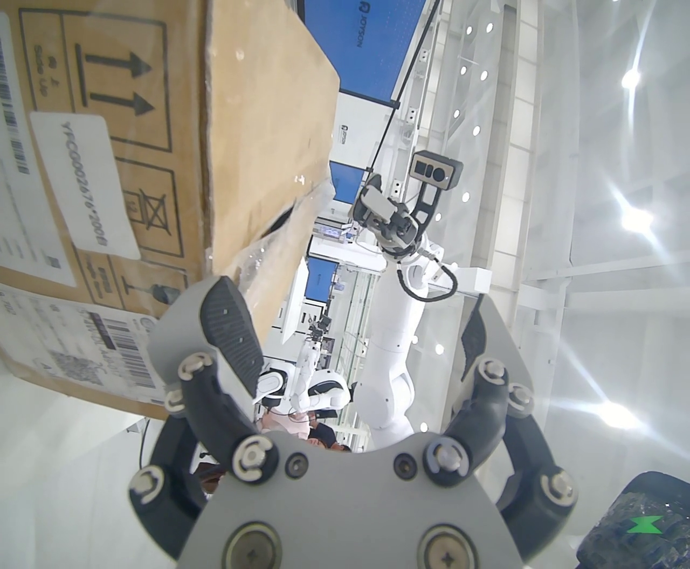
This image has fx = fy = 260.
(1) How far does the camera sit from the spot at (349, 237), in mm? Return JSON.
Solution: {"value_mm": 7225}
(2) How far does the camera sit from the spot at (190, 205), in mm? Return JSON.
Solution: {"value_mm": 80}
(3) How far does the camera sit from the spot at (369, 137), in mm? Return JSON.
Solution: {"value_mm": 3374}
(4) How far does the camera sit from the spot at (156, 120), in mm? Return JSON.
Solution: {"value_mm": 67}
